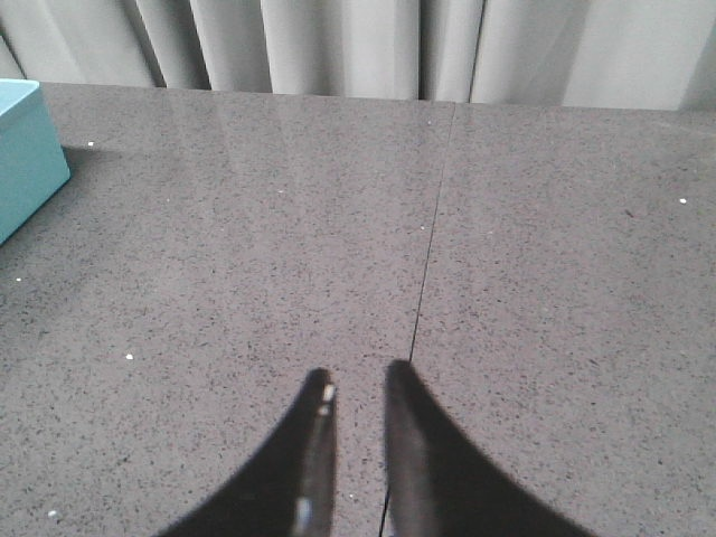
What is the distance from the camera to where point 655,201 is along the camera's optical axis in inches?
19.70

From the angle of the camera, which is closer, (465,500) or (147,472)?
(465,500)

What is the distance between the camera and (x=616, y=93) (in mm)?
633

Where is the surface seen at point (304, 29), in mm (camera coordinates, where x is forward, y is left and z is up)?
(655, 59, 267)

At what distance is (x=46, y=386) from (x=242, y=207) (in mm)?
223

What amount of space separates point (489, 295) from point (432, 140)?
0.749 feet

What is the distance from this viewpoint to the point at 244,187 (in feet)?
1.81

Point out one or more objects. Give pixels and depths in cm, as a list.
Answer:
- box (25, 151): 50.9 cm
- tabletop (431, 247): 47.3 cm

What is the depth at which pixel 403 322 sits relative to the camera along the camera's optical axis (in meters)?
0.41

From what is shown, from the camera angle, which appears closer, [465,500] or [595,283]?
[465,500]

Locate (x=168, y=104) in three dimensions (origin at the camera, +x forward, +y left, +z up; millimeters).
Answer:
(687, 231, 187)

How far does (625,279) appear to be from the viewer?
1.425ft

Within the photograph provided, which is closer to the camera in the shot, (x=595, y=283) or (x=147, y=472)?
(x=147, y=472)

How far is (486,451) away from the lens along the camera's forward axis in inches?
13.30

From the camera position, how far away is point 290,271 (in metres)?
0.46

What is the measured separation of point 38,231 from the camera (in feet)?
1.70

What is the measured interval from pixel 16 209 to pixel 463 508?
0.56m

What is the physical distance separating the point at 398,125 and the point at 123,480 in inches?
17.47
